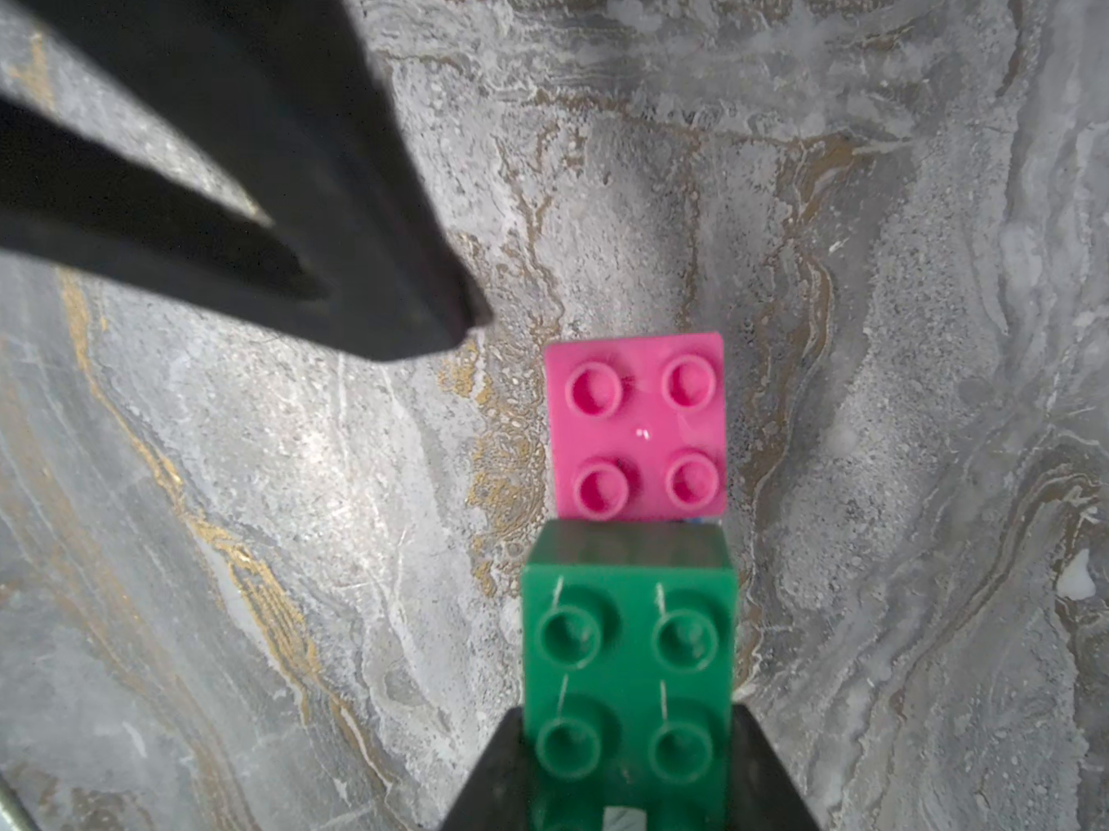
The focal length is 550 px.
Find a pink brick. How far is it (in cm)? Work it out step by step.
Position in the image: (634, 425)
Edges: (549, 433), (725, 425)
Size in the image = sqrt((725 - 549)^2 + (433 - 425)^2) = 176 px
Physical size ≈ 2.9 cm
Distance = focal length * physical size / size in the image = 550 * 2.9 / 176 = 9.1 cm
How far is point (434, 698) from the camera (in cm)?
20.4
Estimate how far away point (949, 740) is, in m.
0.248
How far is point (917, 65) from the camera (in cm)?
19.2
